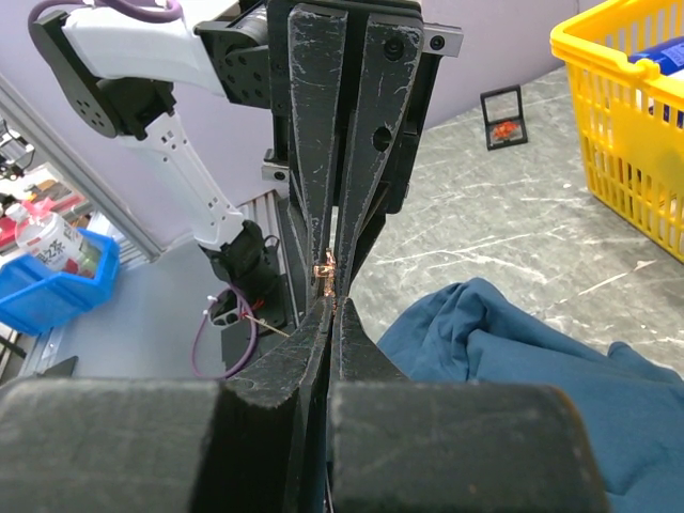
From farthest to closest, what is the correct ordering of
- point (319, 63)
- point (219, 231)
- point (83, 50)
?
point (219, 231) → point (83, 50) → point (319, 63)

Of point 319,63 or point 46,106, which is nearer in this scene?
point 319,63

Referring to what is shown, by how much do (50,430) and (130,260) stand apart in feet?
3.41

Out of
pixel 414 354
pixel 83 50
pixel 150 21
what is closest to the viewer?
pixel 150 21

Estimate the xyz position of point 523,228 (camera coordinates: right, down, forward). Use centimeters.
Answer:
(25.3, -3.8, 61.1)

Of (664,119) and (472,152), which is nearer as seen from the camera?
(664,119)

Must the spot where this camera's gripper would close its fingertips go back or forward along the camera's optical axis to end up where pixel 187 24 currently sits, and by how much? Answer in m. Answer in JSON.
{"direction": "forward", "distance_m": 0.150}

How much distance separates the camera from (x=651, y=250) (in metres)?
0.51

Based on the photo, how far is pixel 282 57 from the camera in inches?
6.81

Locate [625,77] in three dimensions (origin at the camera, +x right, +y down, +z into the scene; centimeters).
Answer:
(26.2, -16.8, 39.4)

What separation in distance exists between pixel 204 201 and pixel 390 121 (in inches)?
17.39

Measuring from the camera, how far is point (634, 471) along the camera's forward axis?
11.39 inches

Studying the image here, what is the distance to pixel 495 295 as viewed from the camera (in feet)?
1.51

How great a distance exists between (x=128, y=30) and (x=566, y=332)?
527 mm

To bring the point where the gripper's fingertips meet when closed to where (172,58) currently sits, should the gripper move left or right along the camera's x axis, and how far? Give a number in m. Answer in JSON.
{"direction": "left", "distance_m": 0.134}

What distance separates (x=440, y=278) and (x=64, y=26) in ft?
1.67

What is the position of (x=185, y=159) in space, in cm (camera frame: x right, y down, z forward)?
(-20.2, -11.6, 51.3)

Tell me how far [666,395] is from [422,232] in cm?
41.0

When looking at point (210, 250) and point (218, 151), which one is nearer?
point (210, 250)

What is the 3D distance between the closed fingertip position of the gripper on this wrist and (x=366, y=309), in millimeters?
472

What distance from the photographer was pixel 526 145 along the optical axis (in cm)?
73.5

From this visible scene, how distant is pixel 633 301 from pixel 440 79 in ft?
1.92

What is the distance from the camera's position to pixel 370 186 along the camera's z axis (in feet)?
0.55

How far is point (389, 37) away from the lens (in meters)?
0.15

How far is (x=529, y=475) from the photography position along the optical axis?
0.03 m

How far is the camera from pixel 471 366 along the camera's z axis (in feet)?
1.52

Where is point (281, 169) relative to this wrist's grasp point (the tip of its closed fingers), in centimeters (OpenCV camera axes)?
(-3.1, -6.3, 7.2)
